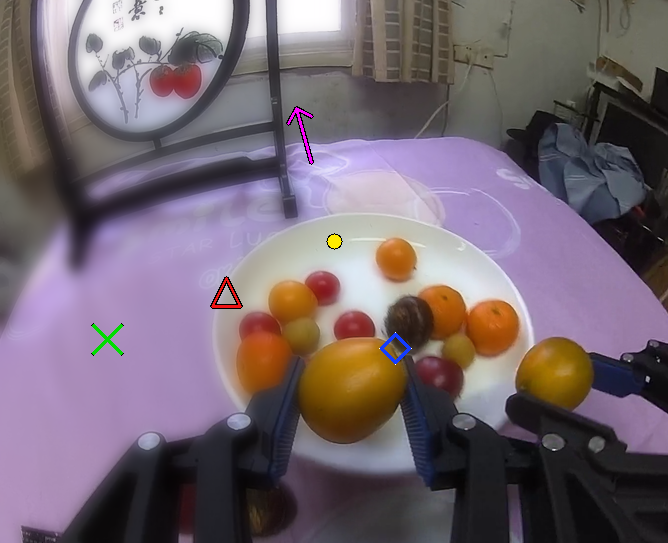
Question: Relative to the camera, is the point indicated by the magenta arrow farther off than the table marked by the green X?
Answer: Yes

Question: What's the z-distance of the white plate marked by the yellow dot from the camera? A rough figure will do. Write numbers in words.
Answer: Thirty-one centimetres

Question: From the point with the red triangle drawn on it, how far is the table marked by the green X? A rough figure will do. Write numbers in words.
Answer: Fifteen centimetres

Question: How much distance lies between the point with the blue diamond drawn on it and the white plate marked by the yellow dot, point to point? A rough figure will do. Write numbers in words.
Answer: Thirteen centimetres

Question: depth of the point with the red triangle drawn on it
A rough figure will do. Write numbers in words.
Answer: Twenty-four centimetres

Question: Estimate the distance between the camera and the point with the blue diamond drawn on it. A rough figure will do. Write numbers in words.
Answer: Twenty-three centimetres

